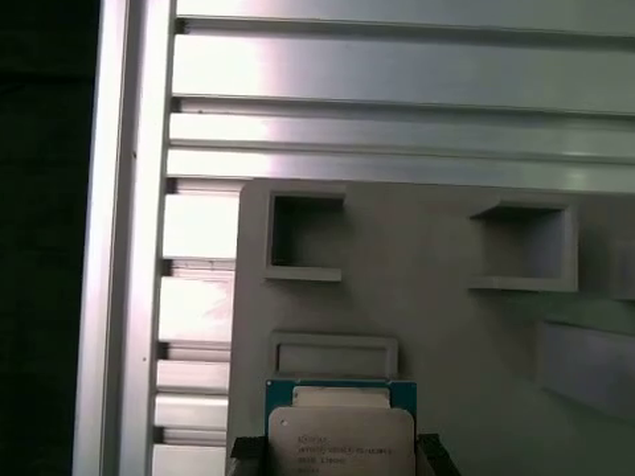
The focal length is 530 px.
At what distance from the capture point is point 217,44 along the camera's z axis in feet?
0.854

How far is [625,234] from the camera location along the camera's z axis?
25.0 centimetres

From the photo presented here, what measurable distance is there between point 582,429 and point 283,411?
16.7cm

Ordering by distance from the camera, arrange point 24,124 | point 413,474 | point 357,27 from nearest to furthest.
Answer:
1. point 413,474
2. point 357,27
3. point 24,124

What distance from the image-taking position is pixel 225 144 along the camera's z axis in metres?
0.259

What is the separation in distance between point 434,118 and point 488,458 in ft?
0.536

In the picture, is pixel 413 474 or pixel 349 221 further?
pixel 349 221

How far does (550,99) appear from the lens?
0.855 feet

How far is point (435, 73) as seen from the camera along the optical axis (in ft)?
0.856

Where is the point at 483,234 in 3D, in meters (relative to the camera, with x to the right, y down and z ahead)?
(0.078, -0.001, 0.248)

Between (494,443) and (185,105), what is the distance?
21.9cm

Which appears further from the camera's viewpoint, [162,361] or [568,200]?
[162,361]

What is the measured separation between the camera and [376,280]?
24.6 centimetres

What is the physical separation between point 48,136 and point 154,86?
0.999 m

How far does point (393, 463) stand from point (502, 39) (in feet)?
0.698

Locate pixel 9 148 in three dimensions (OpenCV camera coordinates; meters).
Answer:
(-0.659, -0.191, 1.110)

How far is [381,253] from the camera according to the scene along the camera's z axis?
0.811 feet

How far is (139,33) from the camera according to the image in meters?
0.261

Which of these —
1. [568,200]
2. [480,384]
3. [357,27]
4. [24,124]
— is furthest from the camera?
[24,124]

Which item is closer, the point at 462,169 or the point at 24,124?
the point at 462,169

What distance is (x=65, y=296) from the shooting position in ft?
3.559

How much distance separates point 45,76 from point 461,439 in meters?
1.152

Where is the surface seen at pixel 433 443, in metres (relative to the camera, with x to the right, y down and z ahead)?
(0.033, 0.059, 0.150)
